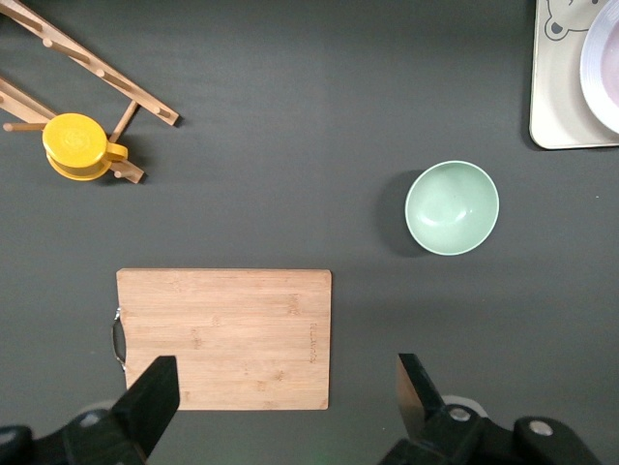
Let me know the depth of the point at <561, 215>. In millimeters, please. 589
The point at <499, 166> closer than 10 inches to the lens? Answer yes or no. no
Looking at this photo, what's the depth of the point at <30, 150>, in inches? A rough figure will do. 22
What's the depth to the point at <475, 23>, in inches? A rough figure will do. 21
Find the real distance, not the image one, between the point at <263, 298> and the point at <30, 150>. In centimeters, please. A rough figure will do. 41
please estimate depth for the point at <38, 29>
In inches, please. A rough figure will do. 18
